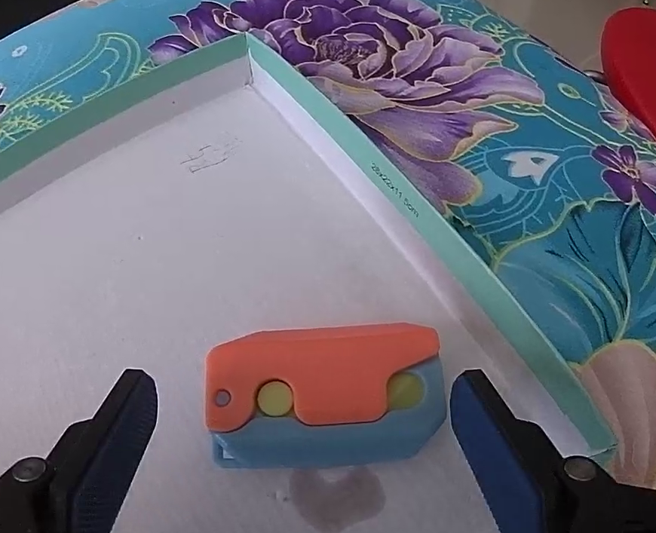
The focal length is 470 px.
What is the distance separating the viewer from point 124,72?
0.234 metres

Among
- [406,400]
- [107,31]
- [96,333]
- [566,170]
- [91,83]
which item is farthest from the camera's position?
[107,31]

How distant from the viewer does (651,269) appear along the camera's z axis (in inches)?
6.57

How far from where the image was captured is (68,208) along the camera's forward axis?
188 millimetres

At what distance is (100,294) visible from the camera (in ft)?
0.547

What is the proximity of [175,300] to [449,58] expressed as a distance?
0.630 feet

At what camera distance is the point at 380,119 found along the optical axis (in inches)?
8.24

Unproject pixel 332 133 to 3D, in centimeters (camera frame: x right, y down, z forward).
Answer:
(0.2, -5.4, 18.3)

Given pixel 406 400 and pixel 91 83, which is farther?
pixel 91 83

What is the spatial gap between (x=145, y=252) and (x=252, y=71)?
10.9cm

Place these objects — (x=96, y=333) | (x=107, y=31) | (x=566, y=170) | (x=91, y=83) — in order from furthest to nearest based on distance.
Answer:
(x=107, y=31), (x=91, y=83), (x=566, y=170), (x=96, y=333)

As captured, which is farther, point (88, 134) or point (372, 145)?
point (88, 134)

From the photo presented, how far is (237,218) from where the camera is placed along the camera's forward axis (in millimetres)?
183

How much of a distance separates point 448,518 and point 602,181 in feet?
0.534

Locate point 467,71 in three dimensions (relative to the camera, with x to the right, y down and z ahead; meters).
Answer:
(0.077, -0.105, 0.228)

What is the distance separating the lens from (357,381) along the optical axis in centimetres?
13.0

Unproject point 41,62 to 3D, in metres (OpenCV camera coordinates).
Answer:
(-0.190, -0.136, 0.244)

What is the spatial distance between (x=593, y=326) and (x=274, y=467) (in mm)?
125

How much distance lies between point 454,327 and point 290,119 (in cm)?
12.1

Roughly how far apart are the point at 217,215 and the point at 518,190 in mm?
128

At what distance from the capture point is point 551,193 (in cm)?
18.6

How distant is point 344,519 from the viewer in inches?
5.05

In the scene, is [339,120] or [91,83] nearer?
[339,120]
